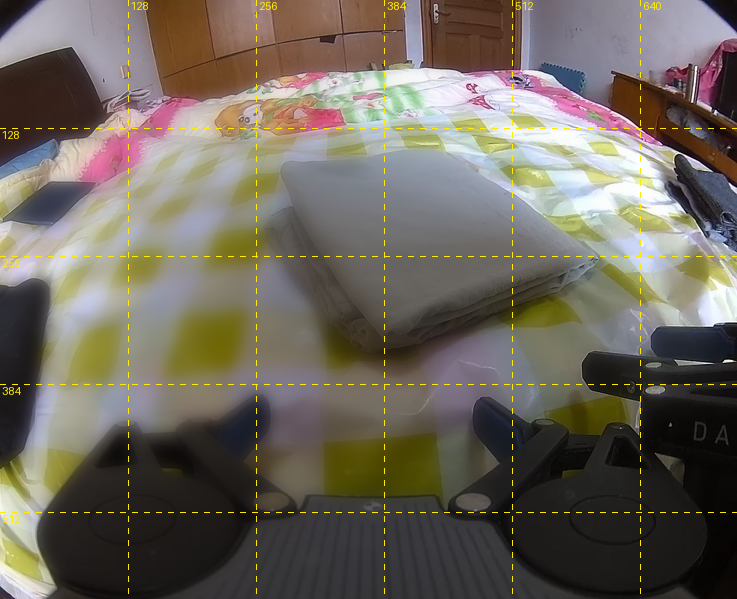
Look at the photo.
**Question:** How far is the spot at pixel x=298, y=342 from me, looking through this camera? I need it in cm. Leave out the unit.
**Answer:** 21.1

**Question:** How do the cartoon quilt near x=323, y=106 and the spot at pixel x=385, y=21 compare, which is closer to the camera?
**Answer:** cartoon quilt near x=323, y=106

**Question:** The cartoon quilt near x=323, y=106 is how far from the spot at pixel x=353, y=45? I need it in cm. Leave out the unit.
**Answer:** 167.5

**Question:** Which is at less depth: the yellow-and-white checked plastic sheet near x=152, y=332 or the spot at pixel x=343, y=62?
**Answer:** yellow-and-white checked plastic sheet near x=152, y=332

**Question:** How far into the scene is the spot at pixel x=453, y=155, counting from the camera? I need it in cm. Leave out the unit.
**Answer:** 41.3

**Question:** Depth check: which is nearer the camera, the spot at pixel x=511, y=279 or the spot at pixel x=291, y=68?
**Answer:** spot at pixel x=511, y=279

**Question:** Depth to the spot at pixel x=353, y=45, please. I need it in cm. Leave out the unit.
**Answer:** 171.0

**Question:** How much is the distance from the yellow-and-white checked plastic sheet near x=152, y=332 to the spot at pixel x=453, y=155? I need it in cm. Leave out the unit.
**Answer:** 40.4

